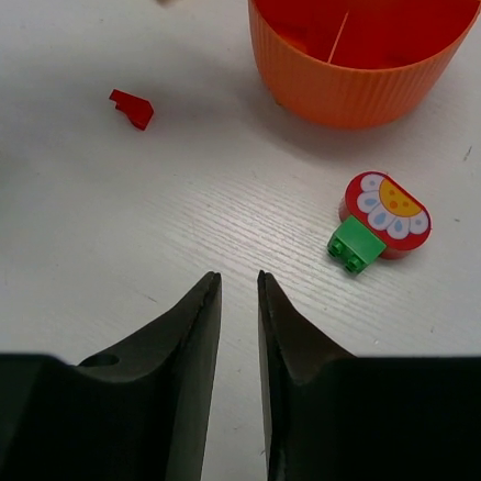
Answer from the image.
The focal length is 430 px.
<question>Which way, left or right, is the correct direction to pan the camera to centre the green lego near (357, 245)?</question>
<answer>Right</answer>
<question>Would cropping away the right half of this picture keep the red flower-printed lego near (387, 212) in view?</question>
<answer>No</answer>
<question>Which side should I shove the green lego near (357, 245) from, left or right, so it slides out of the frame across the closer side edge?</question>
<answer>Left</answer>
